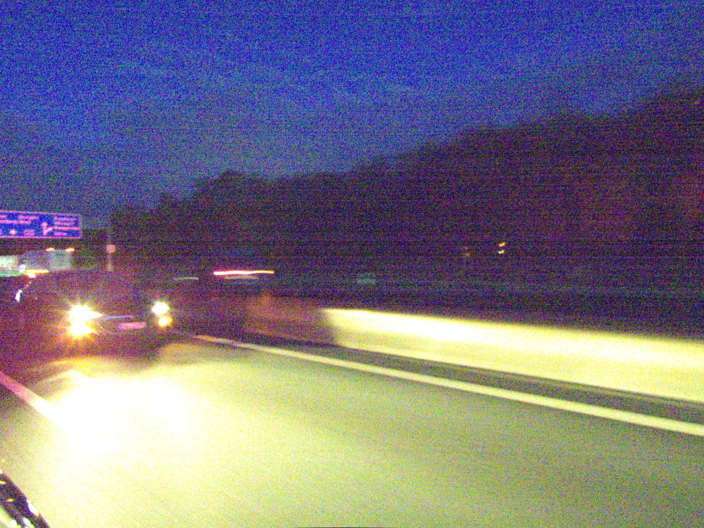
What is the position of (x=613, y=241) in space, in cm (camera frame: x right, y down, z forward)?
(1584, -133, 2684)

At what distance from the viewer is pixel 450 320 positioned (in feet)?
23.0

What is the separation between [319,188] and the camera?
41419 millimetres

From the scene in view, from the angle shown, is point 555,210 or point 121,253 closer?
point 555,210

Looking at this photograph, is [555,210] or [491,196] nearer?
[555,210]

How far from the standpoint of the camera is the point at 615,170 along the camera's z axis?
23.8 metres

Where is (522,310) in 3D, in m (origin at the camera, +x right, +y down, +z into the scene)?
(2.43, 0.65, 6.32)

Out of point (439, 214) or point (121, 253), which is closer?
point (439, 214)

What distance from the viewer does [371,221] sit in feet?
124

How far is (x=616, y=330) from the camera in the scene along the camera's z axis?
5550mm

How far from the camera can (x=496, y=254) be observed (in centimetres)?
3107

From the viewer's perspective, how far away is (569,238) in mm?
28927

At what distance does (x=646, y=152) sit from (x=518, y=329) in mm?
23509

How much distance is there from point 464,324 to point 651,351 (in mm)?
2424

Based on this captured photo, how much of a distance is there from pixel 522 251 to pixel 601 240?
4678 millimetres

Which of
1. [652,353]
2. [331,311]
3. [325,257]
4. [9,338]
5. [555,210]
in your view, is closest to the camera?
[652,353]

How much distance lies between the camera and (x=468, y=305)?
279 inches

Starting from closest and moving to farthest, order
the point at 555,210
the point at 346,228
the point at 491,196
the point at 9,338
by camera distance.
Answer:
the point at 9,338
the point at 555,210
the point at 491,196
the point at 346,228

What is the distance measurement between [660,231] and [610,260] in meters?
3.16

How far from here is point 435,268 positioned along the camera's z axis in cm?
3303

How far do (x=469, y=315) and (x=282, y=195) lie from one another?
3819 cm

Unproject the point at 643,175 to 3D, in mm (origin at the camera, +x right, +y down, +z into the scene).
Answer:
(16027, -4721, 24361)

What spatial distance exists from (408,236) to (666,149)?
56.5ft
